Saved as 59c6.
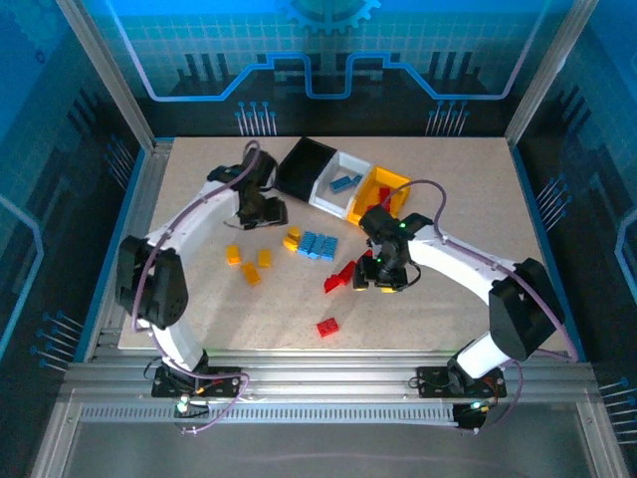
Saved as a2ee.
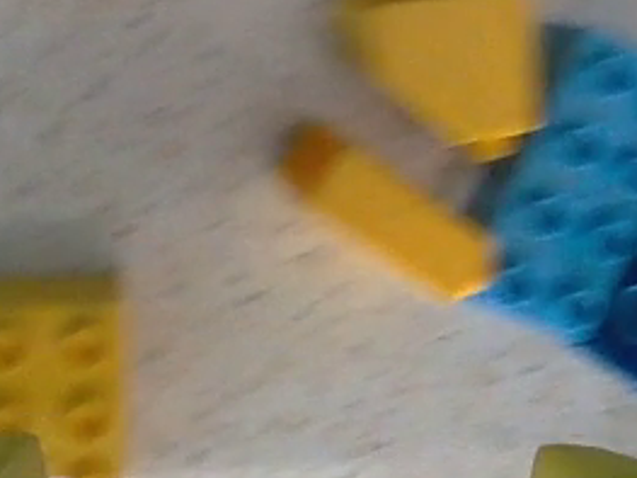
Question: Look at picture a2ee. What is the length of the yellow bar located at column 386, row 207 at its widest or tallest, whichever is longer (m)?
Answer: 0.053 m

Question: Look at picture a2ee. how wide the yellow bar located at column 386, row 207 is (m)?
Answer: 0.015 m

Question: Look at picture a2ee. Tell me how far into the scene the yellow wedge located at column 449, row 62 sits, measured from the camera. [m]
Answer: 0.179 m

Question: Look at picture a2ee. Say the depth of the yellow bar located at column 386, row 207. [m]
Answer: 0.183 m

